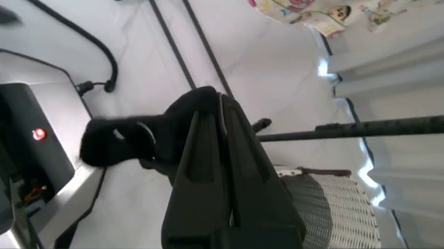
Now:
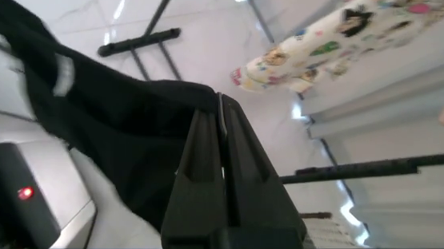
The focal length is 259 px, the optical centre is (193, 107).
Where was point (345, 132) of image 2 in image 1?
[374, 92]
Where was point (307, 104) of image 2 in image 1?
[336, 61]
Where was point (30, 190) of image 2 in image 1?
[42, 131]
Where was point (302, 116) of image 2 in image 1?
[328, 73]
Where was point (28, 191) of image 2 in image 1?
[41, 132]
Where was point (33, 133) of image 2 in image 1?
[44, 75]
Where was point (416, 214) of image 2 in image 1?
[441, 180]
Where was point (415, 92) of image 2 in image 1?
out of view
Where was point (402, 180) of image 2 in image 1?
[431, 145]
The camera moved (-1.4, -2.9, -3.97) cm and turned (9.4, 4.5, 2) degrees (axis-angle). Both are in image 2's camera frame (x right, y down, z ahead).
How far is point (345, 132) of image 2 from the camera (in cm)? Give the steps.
In image 1: (374, 92)
Lens distortion: small
Corrected for the turn = (374, 92) rotated by (-9.4, -4.5, -2) degrees = (346, 129)
Shift in y = 129 - 132 = -3 px, too small to triangulate
Estimated depth ~ 131.5 cm
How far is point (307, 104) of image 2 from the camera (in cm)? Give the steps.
In image 1: (336, 61)
Lens distortion: small
Corrected for the turn = (336, 61) rotated by (-9.4, -4.5, -2) degrees = (308, 101)
Shift in y = 101 - 104 = -3 px, too small to triangulate
Estimated depth ~ 143.4 cm
